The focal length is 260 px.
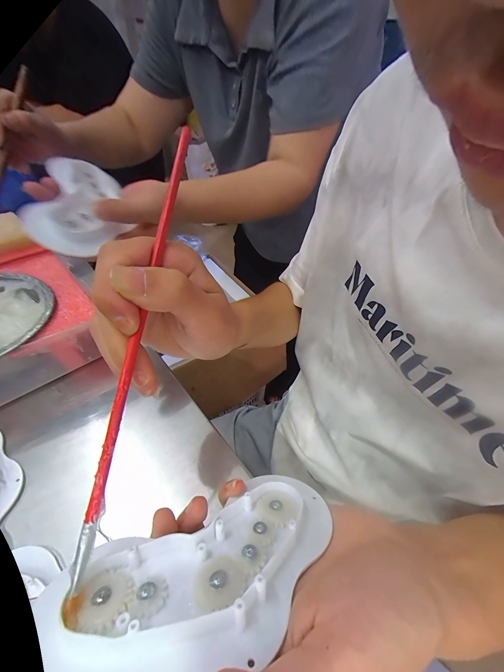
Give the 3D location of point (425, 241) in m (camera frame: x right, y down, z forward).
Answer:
(0.126, -0.068, 0.196)

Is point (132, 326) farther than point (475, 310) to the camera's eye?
No

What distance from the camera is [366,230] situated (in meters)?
0.24

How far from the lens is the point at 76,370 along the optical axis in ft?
1.08

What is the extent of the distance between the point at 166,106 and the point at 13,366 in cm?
68.6

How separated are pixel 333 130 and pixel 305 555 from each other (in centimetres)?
51.7

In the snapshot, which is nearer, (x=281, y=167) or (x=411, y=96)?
(x=411, y=96)

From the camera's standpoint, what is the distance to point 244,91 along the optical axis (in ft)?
1.47

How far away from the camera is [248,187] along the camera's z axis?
0.39m

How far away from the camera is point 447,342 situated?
191 millimetres

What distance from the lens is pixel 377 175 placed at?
0.22 metres

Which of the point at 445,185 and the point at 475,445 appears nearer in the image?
the point at 445,185

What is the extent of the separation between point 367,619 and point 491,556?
0.14 metres

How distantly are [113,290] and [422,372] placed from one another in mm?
236

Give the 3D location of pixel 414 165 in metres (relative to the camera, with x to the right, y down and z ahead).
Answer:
(0.119, -0.124, 0.199)

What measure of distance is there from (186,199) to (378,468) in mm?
386

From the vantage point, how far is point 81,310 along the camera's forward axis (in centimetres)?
31.7

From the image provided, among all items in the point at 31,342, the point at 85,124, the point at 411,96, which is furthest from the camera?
the point at 85,124

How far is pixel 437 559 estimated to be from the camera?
5.41 inches

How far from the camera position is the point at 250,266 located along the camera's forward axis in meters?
0.91

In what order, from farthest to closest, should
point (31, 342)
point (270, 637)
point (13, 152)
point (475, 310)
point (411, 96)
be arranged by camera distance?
point (13, 152), point (31, 342), point (411, 96), point (475, 310), point (270, 637)

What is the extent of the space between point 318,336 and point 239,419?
234 millimetres

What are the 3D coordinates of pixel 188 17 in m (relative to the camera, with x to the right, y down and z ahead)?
(-0.101, -0.505, 0.437)
